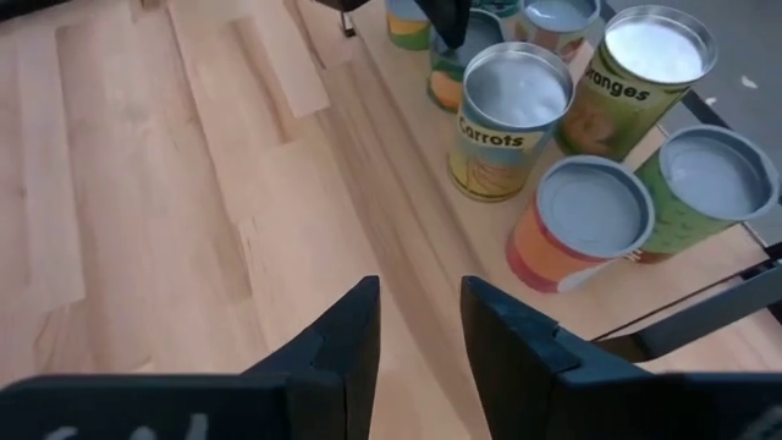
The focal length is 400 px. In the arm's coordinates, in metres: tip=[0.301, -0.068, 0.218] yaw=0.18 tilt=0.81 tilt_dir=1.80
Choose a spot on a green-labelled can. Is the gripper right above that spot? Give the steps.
Green-labelled can: pixel (710, 176)
Spot straight below the gripper: (416, 374)
Offset right in the picture ≈ 0.180 m
Offset up in the picture ≈ 0.098 m
Picture right, in the arm's axes = (cos(yaw), sin(yaw)) = (cos(0.18), sin(0.18)) = (0.984, 0.179)
Picture up, in the arm's axes = (-sin(yaw), cos(yaw)) = (-0.179, 0.984)
Move = offset right * picture right + offset up * picture up = 0.180 * (0.984, 0.179) + 0.098 * (-0.179, 0.984) = (0.160, 0.129) m
Target = tip + move = (0.301, -0.068) + (0.160, 0.129) = (0.461, 0.061) m
Length of the move = sqrt(0.160^2 + 0.129^2) = 0.206 m
Lined up (within 0.02 m)? 0.206 >= 0.02, so no
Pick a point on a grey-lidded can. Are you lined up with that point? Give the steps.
Grey-lidded can: pixel (517, 87)
Spot straight below the gripper: (416, 374)
Offset right in the picture ≈ 0.067 m
Offset up in the picture ≈ 0.156 m
Picture right, in the arm's axes = (cos(yaw), sin(yaw)) = (cos(0.18), sin(0.18)) = (0.984, 0.179)
Picture up, in the arm's axes = (-sin(yaw), cos(yaw)) = (-0.179, 0.984)
Move = offset right * picture right + offset up * picture up = 0.067 * (0.984, 0.179) + 0.156 * (-0.179, 0.984) = (0.038, 0.165) m
Target = tip + move = (0.301, -0.068) + (0.038, 0.165) = (0.339, 0.097) m
Length of the move = sqrt(0.038^2 + 0.165^2) = 0.169 m
Lined up (within 0.02 m)? 0.169 >= 0.02, so no
